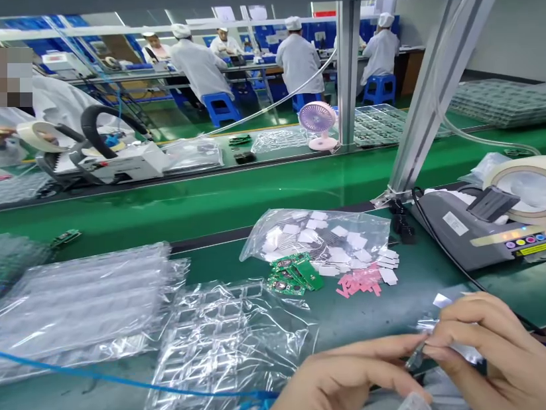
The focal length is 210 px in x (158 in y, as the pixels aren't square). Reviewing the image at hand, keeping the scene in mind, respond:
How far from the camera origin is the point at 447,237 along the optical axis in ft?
1.056

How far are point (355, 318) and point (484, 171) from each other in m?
0.410

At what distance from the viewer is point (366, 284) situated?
1.124 ft

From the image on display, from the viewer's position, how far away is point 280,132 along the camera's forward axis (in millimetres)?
962

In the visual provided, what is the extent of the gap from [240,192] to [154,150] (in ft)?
1.050

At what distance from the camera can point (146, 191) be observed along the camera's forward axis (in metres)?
0.920

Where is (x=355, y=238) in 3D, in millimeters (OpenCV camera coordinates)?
(172, 96, 417)

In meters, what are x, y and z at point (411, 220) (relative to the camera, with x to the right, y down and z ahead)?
(0.312, 0.049, 0.420)

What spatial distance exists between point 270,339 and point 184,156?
84.2cm

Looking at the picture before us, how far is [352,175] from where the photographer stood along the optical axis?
0.809 metres

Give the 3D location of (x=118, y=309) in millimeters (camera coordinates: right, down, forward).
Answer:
(-228, 216, 402)

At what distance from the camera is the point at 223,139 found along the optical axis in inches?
38.34

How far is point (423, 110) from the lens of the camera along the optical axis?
26.3 centimetres

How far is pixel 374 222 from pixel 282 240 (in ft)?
0.676

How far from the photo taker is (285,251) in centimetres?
43.5

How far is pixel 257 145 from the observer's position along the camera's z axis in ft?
2.918
